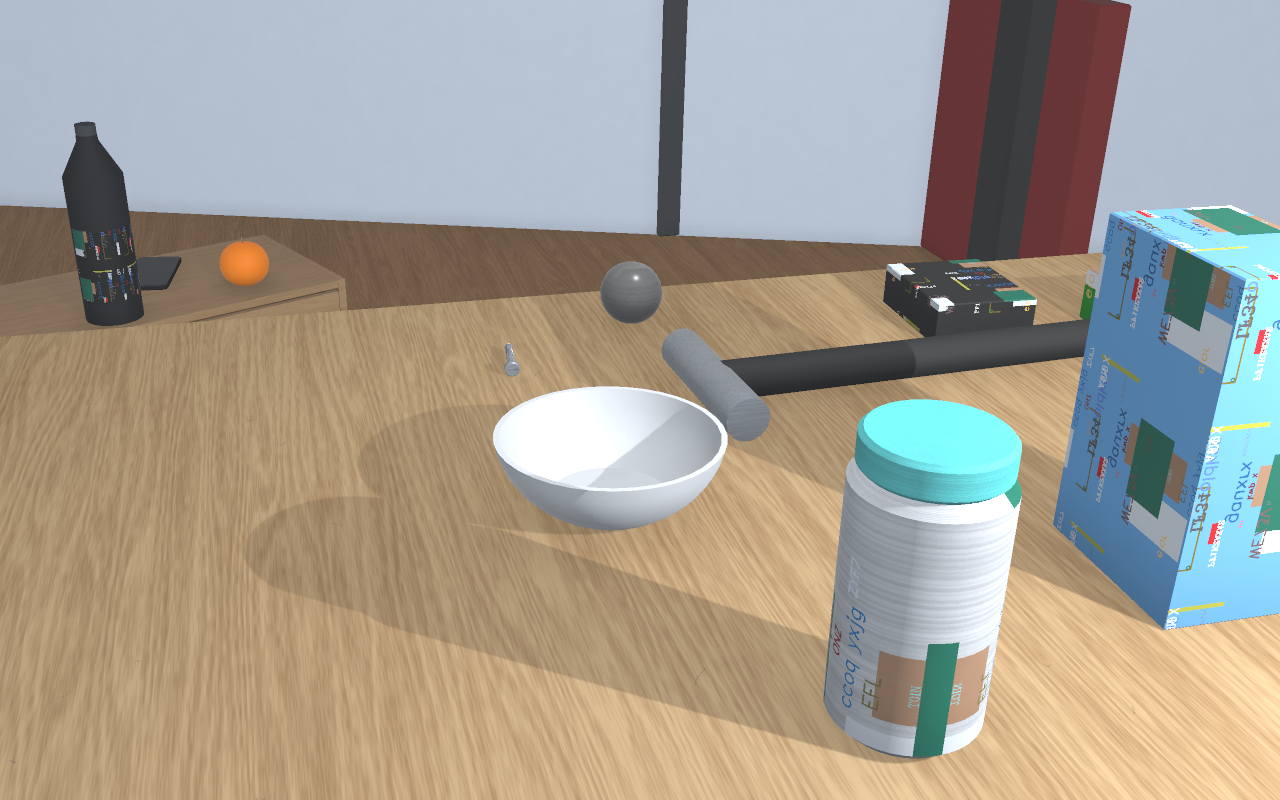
Point x=554, y=409 is how far from the camera in meters? Number only.
0.684
From where this photo was taken, how far away is the jar seen at x=921, y=576 in meters? Number only.
0.446
How long would a straight line from the bowl seen at x=610, y=454 to the jar seen at x=921, y=576 be in meters? Number only.
0.270
I want to know how far the bowl seen at x=610, y=454 is from the camera. Give it in meters. Number only.
0.689
What's the depth to the hammer seen at x=853, y=366 in meters? Number only.
0.783
How far does the camera sit from the box seen at x=1181, y=417 in meters? Number only.
0.542
